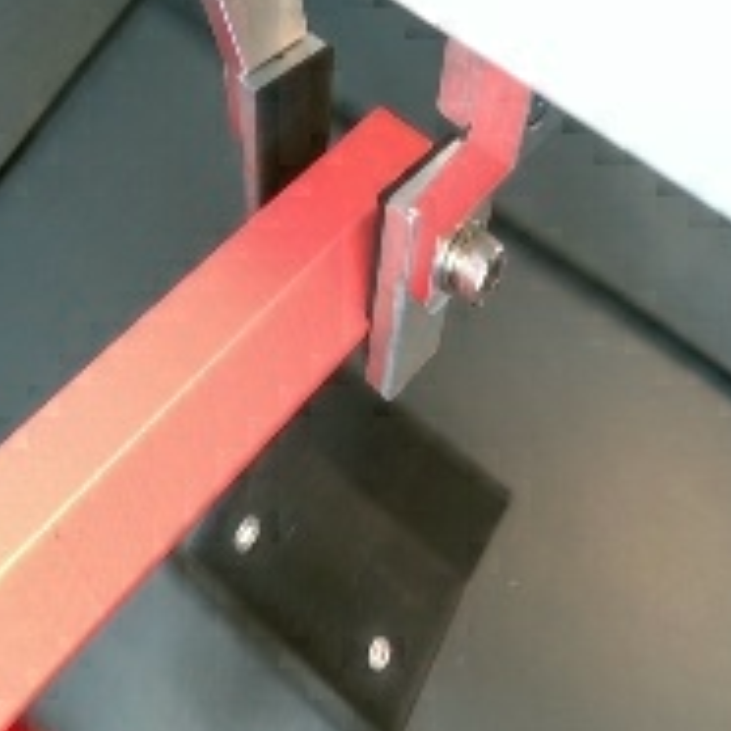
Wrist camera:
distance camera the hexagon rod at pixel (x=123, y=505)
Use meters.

It's roughly 0.107 m from the lens.

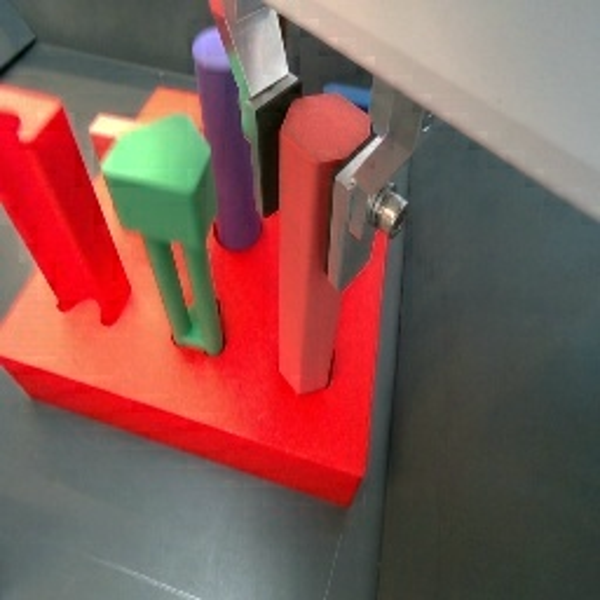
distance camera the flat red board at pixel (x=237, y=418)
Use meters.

It's roughly 0.202 m from the lens.

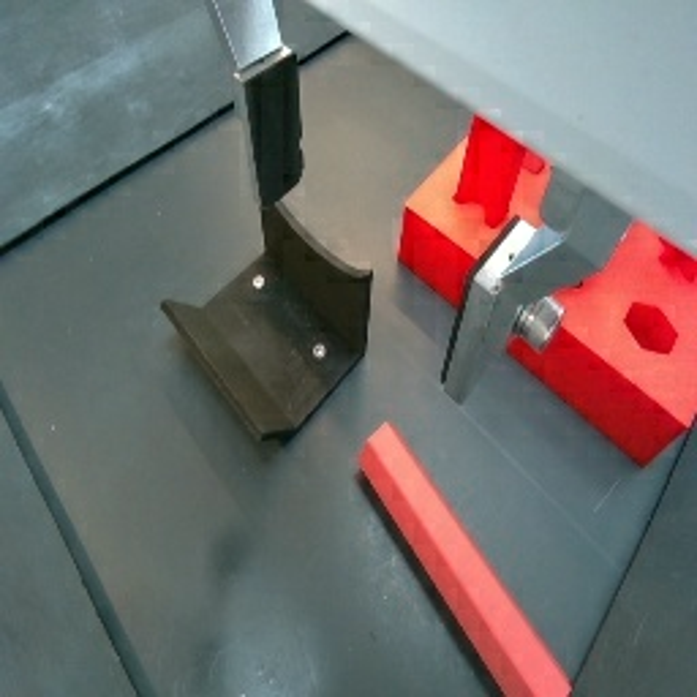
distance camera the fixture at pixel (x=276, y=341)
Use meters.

It's roughly 0.342 m from the lens.

